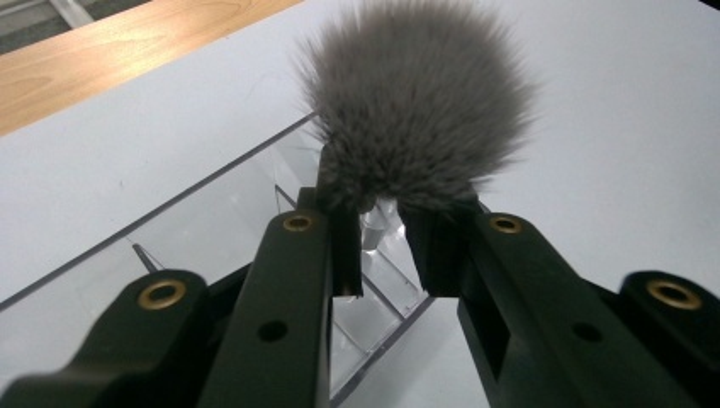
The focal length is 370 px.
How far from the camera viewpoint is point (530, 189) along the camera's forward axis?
0.745 feet

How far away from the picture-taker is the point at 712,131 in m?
0.270

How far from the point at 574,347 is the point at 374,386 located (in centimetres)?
13.3

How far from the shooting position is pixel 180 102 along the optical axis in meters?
0.234

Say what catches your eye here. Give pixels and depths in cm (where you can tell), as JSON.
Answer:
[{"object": "clear plastic organizer", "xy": [172, 255]}, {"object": "makeup brush", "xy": [416, 102], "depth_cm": 8.3}]

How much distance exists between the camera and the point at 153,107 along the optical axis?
230 mm

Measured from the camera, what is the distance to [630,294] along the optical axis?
0.208 feet

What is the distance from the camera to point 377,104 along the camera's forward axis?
0.084m

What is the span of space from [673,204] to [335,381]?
23.5 cm

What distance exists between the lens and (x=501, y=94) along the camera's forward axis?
3.36 inches

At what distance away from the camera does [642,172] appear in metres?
0.243

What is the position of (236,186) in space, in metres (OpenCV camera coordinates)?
(-0.069, -0.010, 0.209)

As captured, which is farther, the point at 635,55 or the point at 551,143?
the point at 635,55

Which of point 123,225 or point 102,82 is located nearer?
point 123,225

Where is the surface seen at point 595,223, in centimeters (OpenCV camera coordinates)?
(14.2, 1.2, 21.9)

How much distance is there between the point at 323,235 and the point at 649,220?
0.237 meters

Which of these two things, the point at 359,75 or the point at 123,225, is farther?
the point at 123,225
